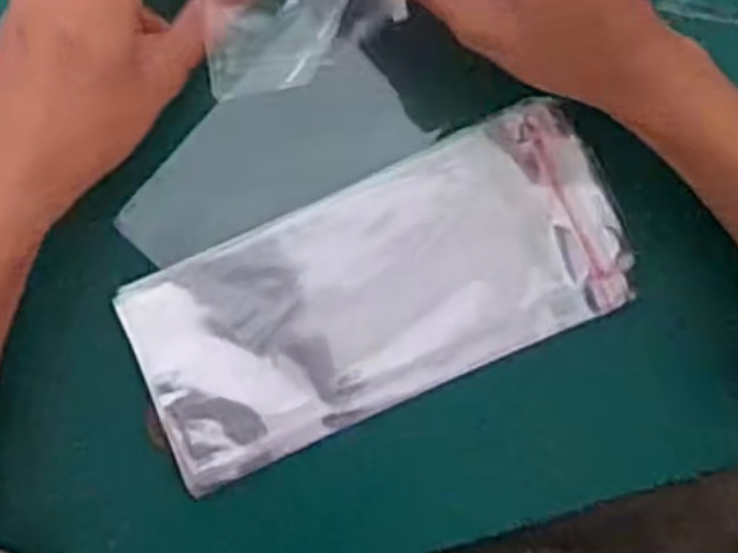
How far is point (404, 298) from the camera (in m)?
0.360
